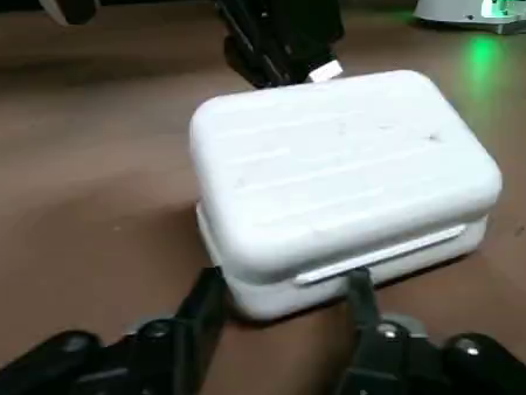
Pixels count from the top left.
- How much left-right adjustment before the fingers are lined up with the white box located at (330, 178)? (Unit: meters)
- right: 0.015 m
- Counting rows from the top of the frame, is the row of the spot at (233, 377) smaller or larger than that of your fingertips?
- larger
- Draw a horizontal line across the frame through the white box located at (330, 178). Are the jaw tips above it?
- no
